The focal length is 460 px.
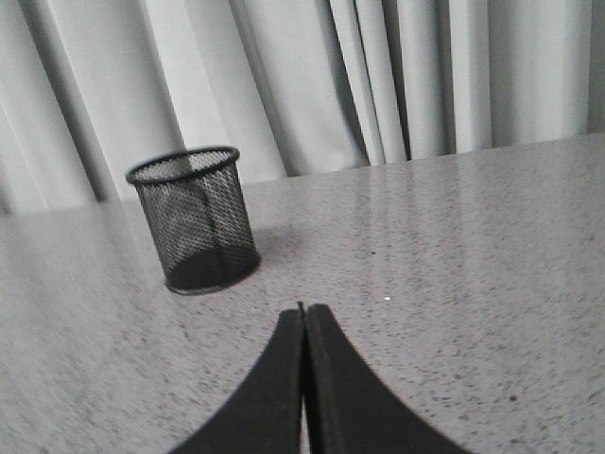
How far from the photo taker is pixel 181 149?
0.676 m

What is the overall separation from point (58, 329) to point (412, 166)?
16.05 inches

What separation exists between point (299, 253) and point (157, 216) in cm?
12.2

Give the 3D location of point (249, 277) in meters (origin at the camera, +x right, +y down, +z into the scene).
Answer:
(-0.046, 0.049, 0.374)

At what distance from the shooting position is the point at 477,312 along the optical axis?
0.277 meters

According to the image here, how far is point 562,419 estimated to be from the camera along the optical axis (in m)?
0.198

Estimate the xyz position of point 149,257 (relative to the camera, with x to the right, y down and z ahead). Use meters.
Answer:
(-0.151, 0.039, 0.450)

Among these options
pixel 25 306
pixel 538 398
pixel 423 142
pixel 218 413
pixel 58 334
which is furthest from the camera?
pixel 423 142

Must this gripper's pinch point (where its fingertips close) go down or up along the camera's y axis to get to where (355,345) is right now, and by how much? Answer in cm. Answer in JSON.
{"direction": "down", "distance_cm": 4.3}

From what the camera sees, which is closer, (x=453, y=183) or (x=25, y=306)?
(x=25, y=306)

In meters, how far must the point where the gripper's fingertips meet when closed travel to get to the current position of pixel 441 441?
0.058

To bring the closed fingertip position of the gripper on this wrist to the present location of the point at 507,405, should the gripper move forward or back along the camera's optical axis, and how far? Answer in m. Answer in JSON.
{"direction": "forward", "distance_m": 0.094}

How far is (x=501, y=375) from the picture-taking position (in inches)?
8.98

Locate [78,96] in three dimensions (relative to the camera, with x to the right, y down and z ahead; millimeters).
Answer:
(-317, -168, 651)

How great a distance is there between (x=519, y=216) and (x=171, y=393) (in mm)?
300

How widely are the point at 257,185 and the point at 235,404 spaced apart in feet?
1.787

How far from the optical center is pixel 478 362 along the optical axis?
0.238 metres

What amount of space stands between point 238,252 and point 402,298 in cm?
13.6

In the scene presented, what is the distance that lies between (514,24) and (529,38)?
0.082 ft

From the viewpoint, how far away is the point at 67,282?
0.432 m

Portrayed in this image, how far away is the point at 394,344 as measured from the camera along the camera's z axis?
26.3 cm

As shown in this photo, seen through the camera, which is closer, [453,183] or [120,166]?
[453,183]

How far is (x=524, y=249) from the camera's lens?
0.335 m

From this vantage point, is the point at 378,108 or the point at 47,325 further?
the point at 378,108

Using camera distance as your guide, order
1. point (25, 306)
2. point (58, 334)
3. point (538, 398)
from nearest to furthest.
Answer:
point (538, 398) → point (58, 334) → point (25, 306)

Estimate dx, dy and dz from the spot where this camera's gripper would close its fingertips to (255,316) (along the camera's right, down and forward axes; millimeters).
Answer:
(-35, 36, 201)

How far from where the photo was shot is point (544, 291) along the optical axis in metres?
0.284
